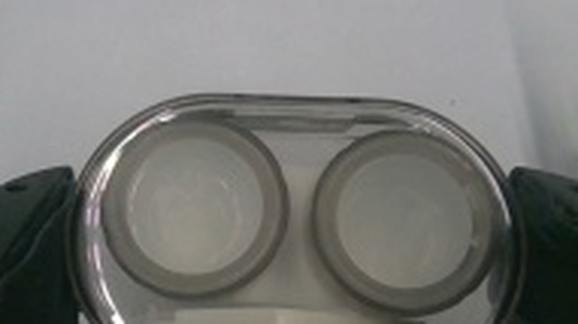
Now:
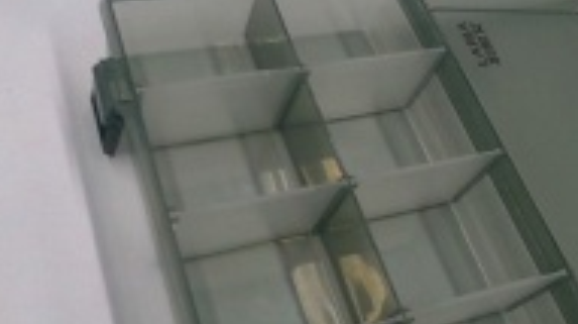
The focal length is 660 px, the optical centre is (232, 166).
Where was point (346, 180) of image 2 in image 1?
out of view
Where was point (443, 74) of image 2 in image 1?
out of view
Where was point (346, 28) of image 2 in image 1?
out of view
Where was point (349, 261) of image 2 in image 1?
out of view
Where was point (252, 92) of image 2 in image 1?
out of view
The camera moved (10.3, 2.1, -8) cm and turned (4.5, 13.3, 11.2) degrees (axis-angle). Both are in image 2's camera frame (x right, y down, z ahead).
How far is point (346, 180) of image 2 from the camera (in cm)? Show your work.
Match in image 1: out of view, so can't triangulate
Depth: about 22.2 cm
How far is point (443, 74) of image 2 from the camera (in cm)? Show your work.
Match in image 1: out of view, so can't triangulate
Depth: about 26.6 cm
